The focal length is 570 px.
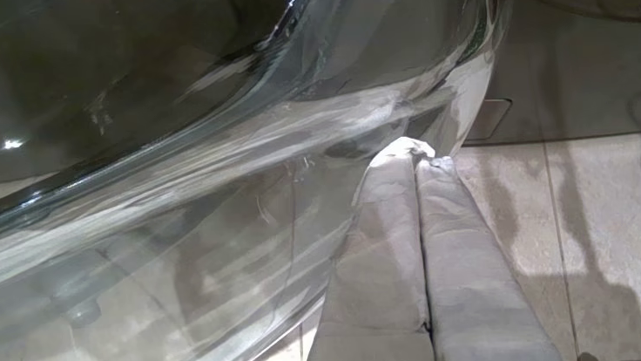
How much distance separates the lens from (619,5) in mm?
484

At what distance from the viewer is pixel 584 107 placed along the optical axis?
26.30 inches

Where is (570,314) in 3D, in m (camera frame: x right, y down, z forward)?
(0.318, 0.171, 0.693)

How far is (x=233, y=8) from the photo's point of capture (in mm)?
511

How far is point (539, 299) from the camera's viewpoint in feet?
2.311

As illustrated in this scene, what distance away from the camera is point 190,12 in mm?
508

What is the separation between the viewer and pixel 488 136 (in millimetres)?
736

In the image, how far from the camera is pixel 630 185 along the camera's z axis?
74.8cm

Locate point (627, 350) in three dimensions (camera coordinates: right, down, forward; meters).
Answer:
(0.385, 0.214, 0.675)

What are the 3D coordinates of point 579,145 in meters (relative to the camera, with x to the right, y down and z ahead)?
(0.361, -0.049, 0.767)

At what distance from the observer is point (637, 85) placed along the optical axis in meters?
0.621

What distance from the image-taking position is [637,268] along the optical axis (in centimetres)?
71.0
